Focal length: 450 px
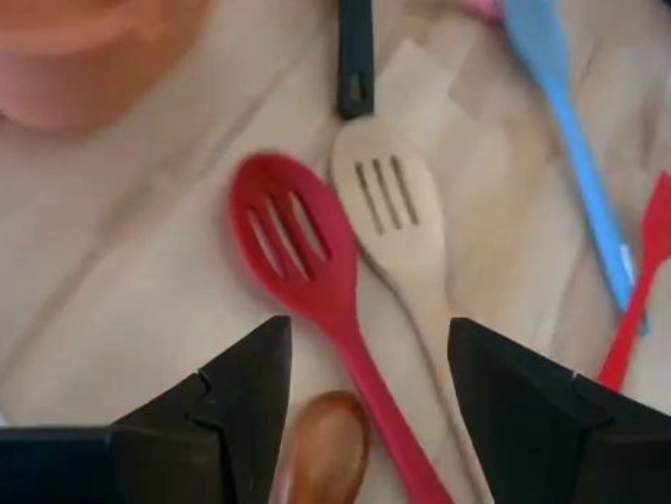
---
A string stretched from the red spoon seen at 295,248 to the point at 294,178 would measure 35 millimetres.
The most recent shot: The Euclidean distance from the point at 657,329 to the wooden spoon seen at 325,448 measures 265 millimetres.
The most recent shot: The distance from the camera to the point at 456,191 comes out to 281 millimetres.
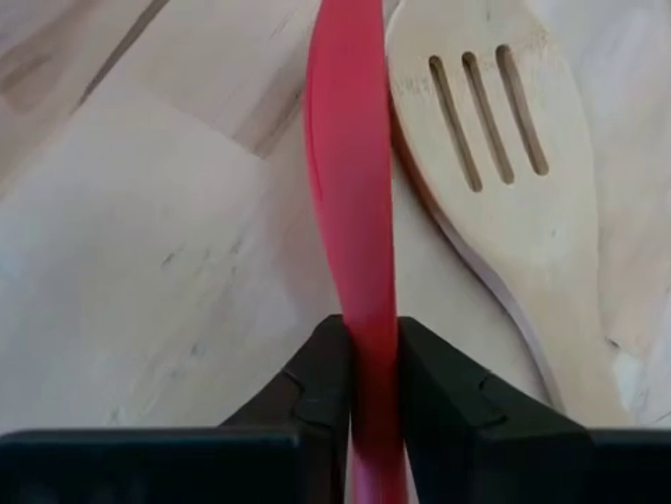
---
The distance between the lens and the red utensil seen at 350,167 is 86 millimetres.
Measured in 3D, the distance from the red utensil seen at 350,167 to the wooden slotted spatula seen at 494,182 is 45 millimetres.
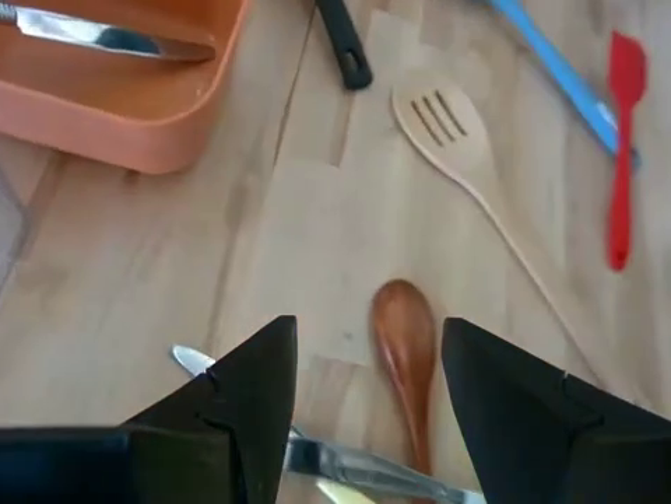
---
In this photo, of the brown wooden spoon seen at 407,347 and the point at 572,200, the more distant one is the point at 572,200.
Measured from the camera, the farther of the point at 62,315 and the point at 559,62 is the point at 559,62.
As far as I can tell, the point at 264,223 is 289 millimetres from the camera.
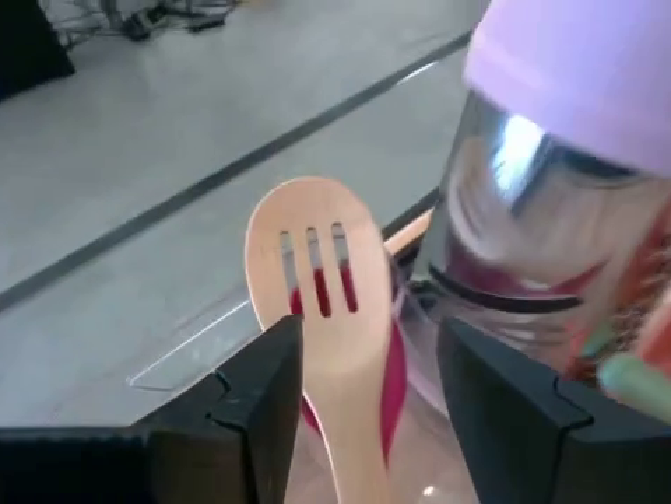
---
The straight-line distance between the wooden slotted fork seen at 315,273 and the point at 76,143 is 2032 millimetres.
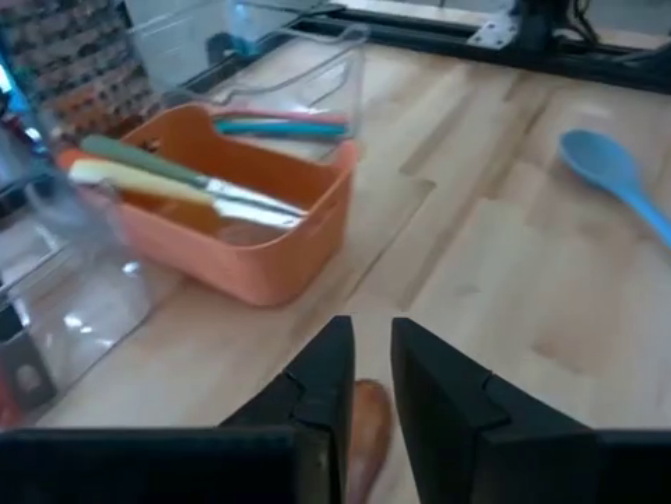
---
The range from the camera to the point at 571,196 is 419 millimetres.
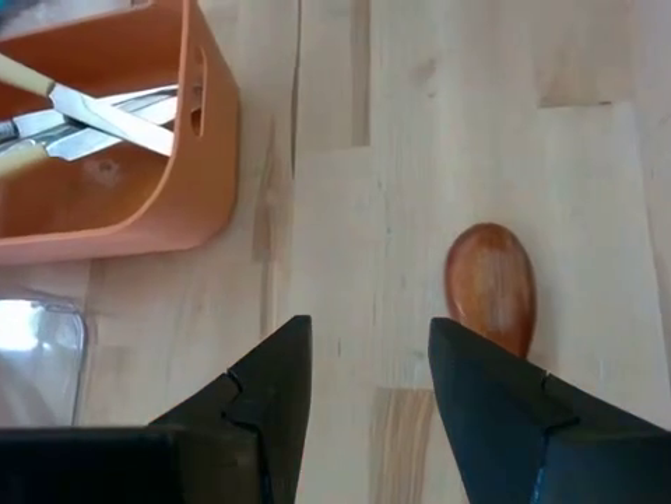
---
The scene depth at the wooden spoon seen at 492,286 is 209 millimetres.
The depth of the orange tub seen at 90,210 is 283 millimetres.
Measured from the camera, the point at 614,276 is 209 millimetres away.
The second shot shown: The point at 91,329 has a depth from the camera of 85 millimetres.
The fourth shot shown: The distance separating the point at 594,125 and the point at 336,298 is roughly 115 millimetres.
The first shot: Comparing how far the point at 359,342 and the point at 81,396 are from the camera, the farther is the point at 359,342.
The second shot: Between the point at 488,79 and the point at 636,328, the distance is 76 millimetres.
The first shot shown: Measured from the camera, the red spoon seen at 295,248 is 224 millimetres away.
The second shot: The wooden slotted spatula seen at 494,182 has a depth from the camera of 113 millimetres.
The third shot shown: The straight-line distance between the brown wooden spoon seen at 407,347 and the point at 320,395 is 59 millimetres.
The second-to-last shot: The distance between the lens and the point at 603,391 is 287 millimetres.
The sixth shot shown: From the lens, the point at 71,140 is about 249 millimetres away.
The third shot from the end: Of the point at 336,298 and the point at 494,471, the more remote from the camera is the point at 336,298.
